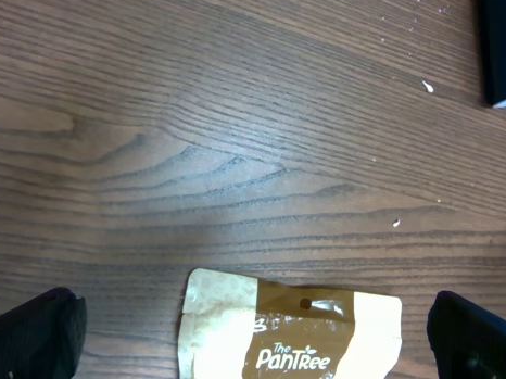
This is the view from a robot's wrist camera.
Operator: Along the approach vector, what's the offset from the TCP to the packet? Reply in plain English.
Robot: The approach-axis offset between the TCP and the packet is 0.084 m.
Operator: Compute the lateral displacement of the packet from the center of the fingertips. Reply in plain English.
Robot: Compared with the fingertips, the packet sits off to the side by 0.010 m right.
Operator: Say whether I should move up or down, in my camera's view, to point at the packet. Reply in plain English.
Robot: In the wrist camera image, pointing straight at the packet requires the gripper to move down.
